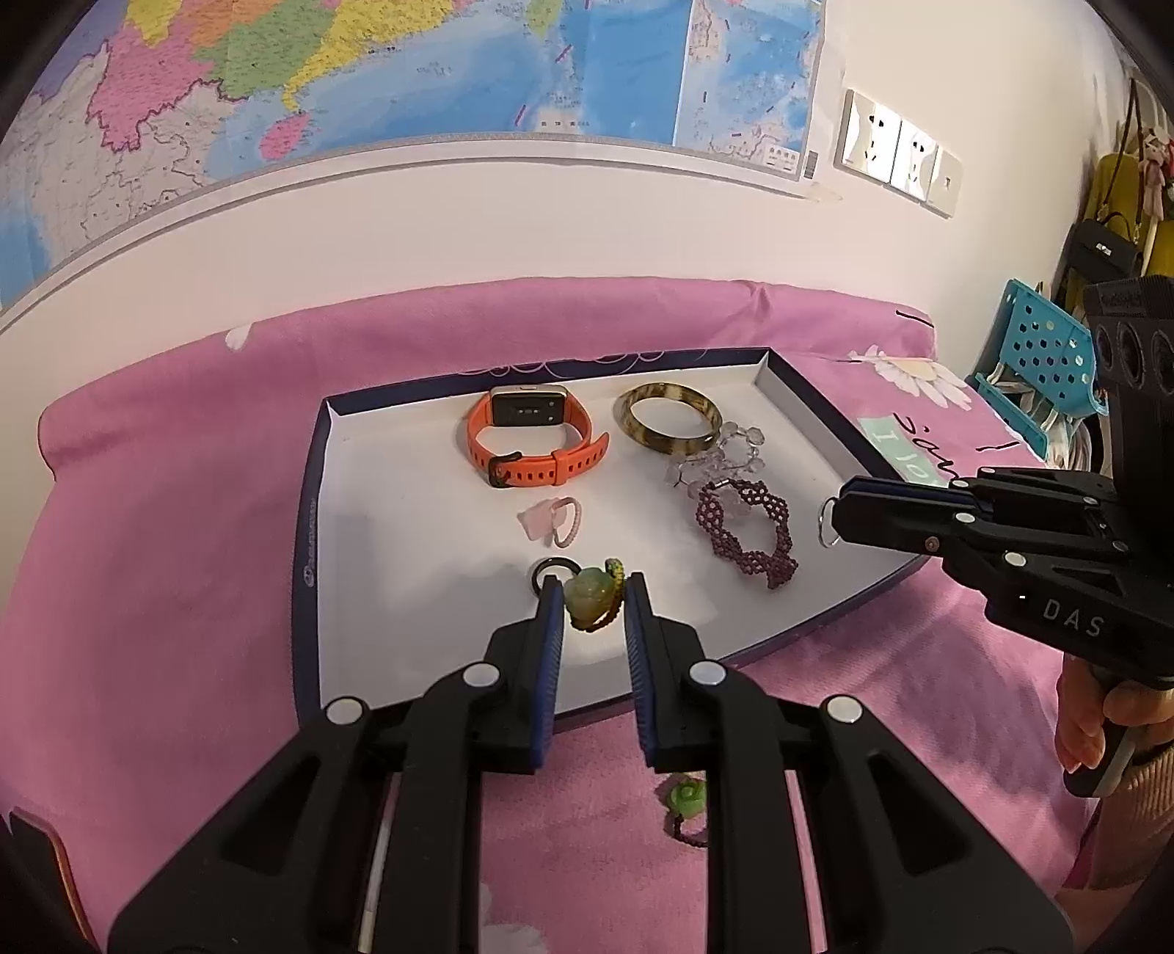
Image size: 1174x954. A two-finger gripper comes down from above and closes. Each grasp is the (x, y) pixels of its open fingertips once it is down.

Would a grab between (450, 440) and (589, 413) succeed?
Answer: Yes

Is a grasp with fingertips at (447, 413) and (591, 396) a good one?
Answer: No

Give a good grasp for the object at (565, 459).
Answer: [[453, 458], [613, 434]]

